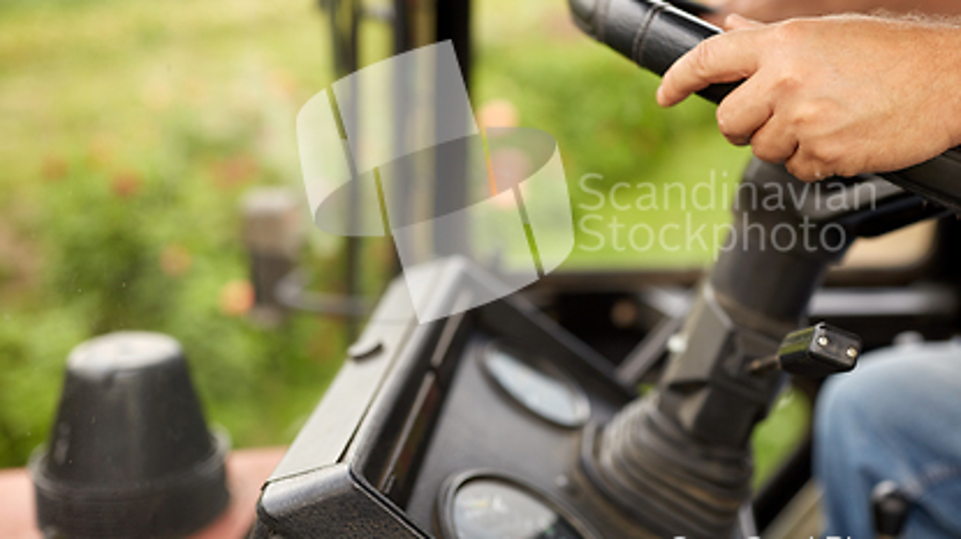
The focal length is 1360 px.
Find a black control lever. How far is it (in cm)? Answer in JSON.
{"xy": [813, 352], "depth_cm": 83.3}
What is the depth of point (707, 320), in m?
0.99
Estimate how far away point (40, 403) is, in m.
0.95
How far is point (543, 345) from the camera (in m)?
1.24
